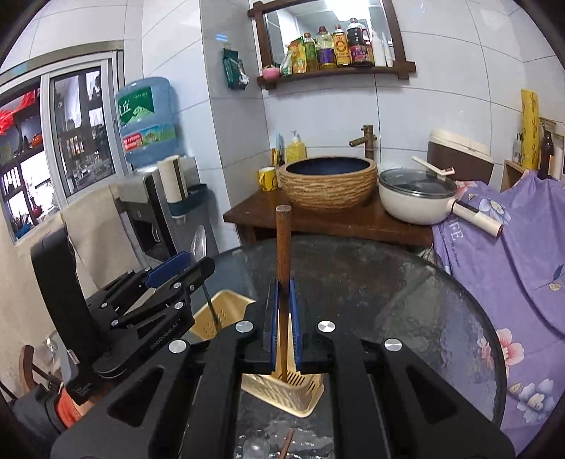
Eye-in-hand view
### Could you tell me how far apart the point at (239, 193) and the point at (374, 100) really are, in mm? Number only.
774

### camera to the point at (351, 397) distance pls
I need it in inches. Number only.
1.7

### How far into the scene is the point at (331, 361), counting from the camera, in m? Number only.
0.064

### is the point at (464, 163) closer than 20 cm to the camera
No.

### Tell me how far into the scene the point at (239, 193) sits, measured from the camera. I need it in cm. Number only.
98.6

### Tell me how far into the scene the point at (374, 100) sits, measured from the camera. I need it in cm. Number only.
80.8

